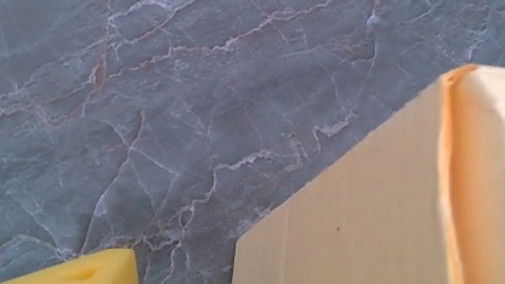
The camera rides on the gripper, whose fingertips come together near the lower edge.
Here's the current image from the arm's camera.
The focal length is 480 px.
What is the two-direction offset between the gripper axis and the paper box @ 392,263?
right by 2.2 centimeters / up by 2.3 centimeters

